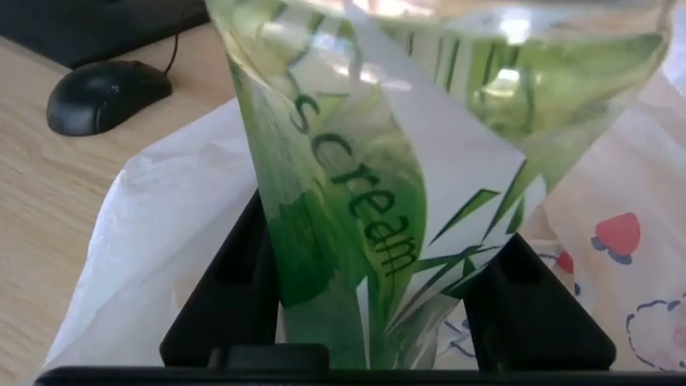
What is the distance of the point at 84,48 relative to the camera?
31.6 cm

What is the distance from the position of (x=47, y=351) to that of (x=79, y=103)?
0.166 metres

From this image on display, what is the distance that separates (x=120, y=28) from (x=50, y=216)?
229 mm

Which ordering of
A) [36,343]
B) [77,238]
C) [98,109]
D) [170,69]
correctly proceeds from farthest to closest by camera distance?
[170,69] > [98,109] > [77,238] > [36,343]

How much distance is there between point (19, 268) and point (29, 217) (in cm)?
3.7

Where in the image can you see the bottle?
[430,183]

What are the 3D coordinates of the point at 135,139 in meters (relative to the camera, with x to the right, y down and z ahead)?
(-0.157, -0.041, 0.266)

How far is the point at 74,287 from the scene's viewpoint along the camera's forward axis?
0.599 ft

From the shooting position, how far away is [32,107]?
27.3 cm

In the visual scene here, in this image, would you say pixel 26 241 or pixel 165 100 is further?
pixel 165 100

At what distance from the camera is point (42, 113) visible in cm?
27.1

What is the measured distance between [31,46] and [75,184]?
19.0 cm

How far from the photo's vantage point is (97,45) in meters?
0.322

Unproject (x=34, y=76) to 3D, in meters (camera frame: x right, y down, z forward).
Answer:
(-0.264, -0.100, 0.299)

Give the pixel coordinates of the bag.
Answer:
[140,236]

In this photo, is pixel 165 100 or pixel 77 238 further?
pixel 165 100

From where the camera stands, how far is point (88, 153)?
9.79 inches

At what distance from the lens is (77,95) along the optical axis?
0.245 m

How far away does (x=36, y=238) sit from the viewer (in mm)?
199
